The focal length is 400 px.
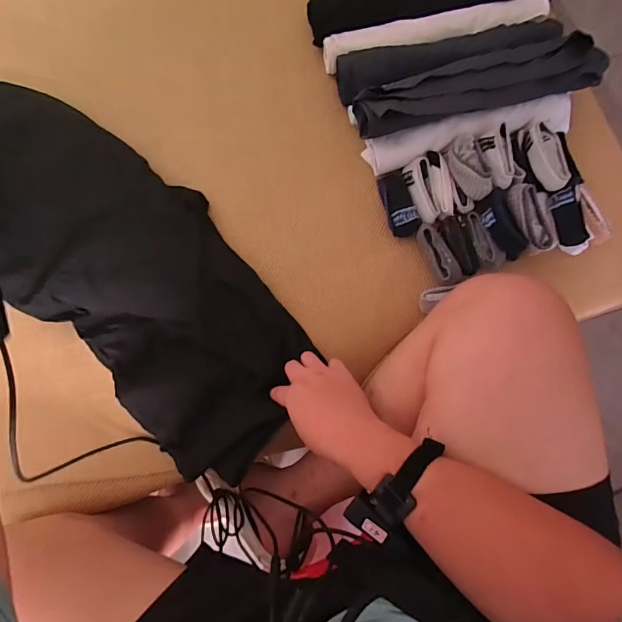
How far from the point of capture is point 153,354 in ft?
1.734

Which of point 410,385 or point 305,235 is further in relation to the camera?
point 305,235

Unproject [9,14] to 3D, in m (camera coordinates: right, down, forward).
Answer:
(-0.477, -0.470, 0.635)

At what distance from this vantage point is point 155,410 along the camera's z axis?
1.669 feet

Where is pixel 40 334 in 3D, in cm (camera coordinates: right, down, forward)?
(-36.0, 3.1, 54.0)

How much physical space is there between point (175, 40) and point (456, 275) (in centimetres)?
56.9

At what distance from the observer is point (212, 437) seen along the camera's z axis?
50.9 cm

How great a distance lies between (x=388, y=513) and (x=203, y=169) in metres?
0.515

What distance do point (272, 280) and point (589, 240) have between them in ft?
1.447

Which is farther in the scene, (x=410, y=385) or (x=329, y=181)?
(x=329, y=181)

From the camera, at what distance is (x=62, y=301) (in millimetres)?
519

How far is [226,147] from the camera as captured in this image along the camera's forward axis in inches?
23.94

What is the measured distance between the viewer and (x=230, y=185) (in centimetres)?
59.3

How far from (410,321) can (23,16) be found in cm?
77.0

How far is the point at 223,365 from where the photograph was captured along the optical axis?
20.55 inches

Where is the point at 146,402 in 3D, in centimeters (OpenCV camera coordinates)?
(-20.8, 11.5, 51.0)

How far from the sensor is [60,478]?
500mm

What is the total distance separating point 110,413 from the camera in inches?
21.35

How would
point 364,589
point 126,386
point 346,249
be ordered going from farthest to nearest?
point 346,249 → point 126,386 → point 364,589

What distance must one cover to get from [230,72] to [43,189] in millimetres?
324

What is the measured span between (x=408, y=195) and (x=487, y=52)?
21.9cm

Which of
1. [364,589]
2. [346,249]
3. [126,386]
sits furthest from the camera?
[346,249]

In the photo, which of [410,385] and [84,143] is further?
[84,143]
